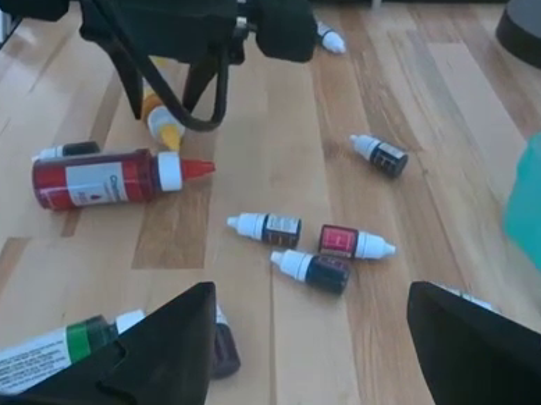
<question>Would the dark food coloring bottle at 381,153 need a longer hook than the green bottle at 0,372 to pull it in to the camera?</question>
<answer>Yes</answer>
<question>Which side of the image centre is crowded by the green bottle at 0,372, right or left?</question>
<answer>Left</answer>
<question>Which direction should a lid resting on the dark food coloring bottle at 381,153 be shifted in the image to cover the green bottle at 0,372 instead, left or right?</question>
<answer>Left</answer>
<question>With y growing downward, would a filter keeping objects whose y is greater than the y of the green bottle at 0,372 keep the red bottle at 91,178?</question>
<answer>No</answer>
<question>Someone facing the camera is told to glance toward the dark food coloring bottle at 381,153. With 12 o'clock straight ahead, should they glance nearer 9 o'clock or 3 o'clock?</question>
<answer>9 o'clock</answer>
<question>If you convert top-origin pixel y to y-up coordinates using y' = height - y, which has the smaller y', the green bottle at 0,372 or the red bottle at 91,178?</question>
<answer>The green bottle</answer>
